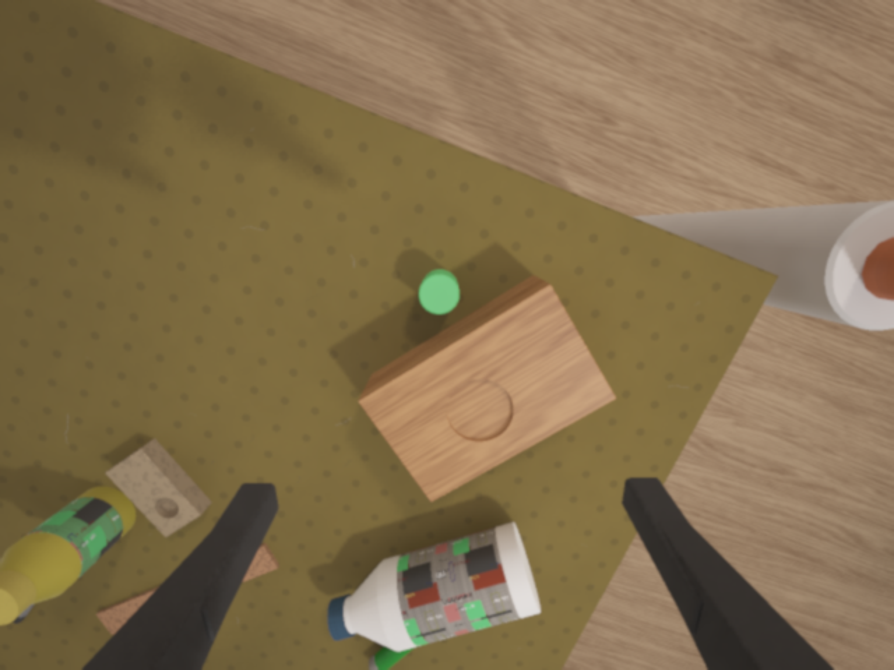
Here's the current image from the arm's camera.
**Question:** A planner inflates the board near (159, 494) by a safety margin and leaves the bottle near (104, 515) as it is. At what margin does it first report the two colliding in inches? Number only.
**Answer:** 0.7

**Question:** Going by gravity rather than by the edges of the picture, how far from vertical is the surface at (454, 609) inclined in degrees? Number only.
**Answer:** 75

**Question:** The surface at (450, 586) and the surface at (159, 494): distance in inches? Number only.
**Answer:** 9.4

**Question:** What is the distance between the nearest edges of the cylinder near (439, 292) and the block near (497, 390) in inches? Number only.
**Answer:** 0.6

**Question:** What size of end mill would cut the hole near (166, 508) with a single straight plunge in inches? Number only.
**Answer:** 0.7

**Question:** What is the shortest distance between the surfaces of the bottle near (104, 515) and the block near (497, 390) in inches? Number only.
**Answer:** 9.3

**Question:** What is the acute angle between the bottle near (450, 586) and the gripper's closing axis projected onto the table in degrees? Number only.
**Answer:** 18

